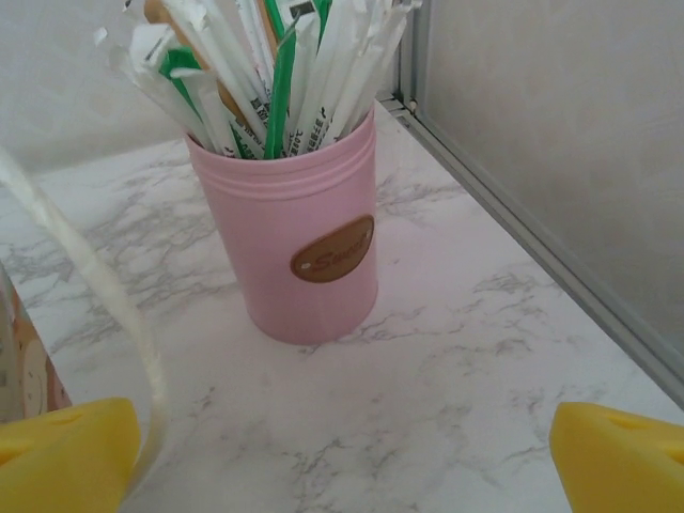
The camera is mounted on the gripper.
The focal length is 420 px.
- the spot at pixel <103, 171> vs the spot at pixel <175, 384> closest: The spot at pixel <175, 384>.
- camera depth of the spot at pixel <181, 485>: 244 millimeters.
- depth reading for the spot at pixel <669, 180>: 290 millimeters.
